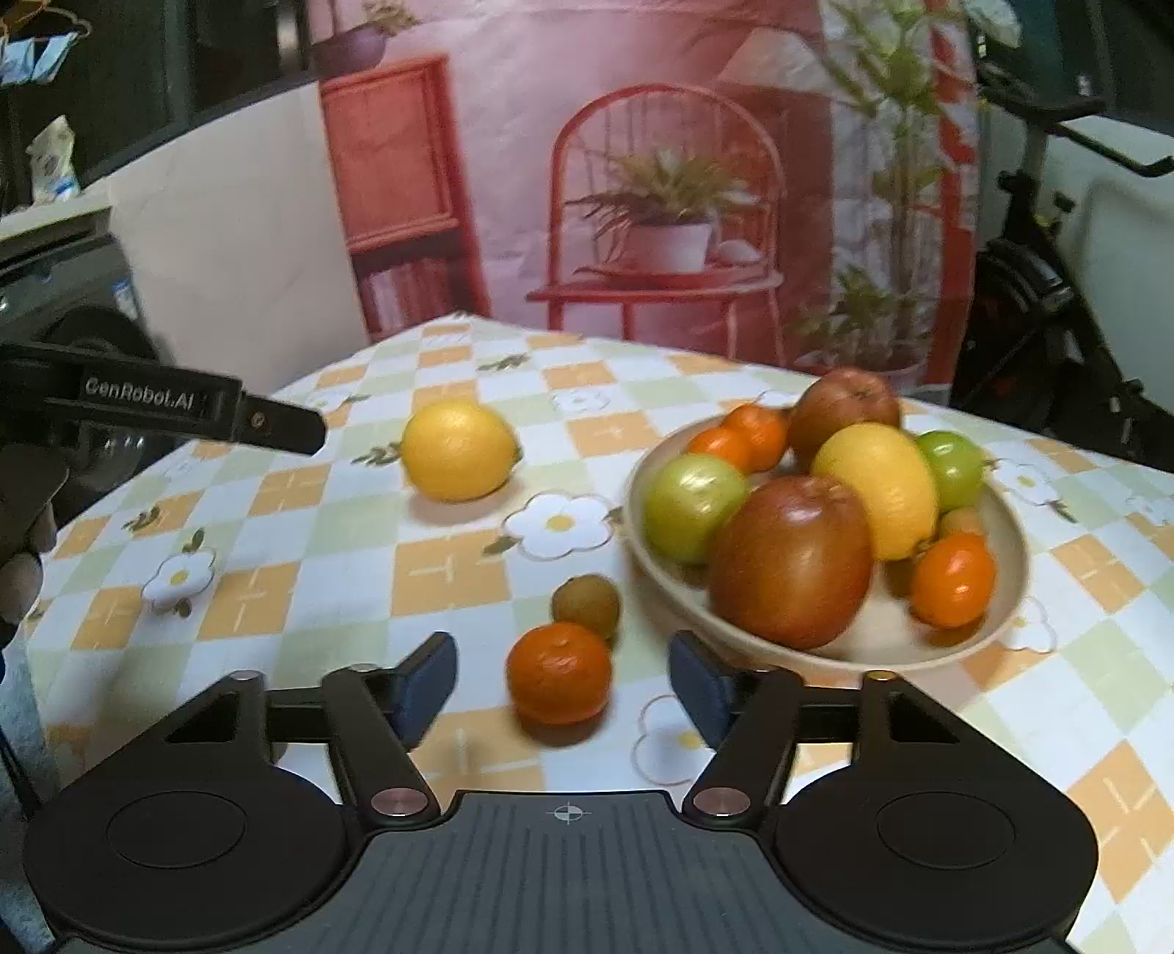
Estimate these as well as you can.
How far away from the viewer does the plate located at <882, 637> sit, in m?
0.185 m

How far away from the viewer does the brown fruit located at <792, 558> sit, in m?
0.161 m

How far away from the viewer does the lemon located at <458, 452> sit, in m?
0.272 m

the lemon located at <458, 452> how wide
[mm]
59 mm

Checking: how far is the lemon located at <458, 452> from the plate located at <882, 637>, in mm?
213 mm

